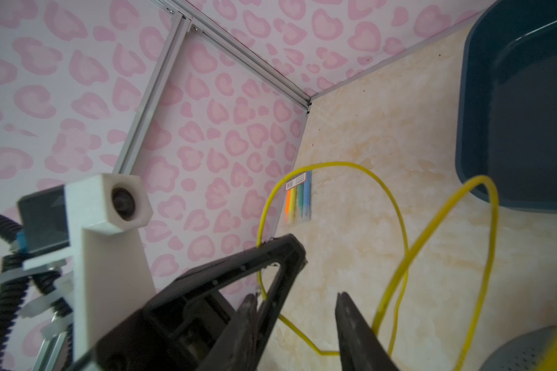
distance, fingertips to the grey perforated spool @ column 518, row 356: 20 cm.
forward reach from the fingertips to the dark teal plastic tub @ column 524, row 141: 17 cm.
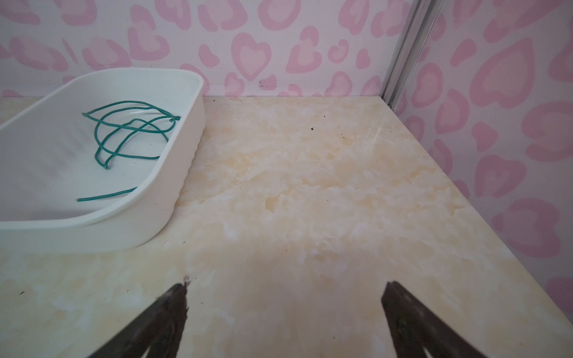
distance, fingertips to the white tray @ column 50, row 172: 29 cm.
